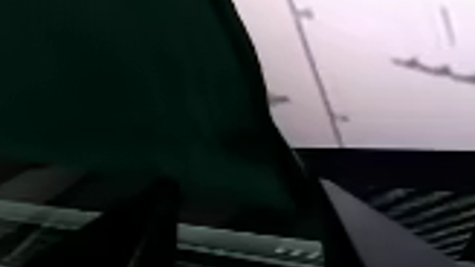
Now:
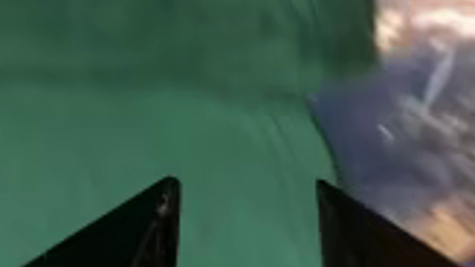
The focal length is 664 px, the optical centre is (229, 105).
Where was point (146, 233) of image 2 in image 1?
on the gripper
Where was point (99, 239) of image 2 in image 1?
on the gripper
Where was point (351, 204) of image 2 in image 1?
on the gripper
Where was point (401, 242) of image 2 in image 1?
on the gripper
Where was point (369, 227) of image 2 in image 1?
on the gripper
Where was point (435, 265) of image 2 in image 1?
on the gripper
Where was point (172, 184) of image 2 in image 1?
on the gripper
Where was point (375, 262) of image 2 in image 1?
on the gripper
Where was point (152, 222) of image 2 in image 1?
on the gripper
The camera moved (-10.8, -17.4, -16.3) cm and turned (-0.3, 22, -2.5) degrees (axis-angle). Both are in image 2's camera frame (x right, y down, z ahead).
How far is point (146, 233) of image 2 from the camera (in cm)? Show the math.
In image 1: it moves with the camera, so can't triangulate
Depth by eye ~ 13.3 cm
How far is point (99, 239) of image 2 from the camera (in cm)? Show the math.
In image 1: it moves with the camera, so can't triangulate
Depth by eye ~ 12.6 cm
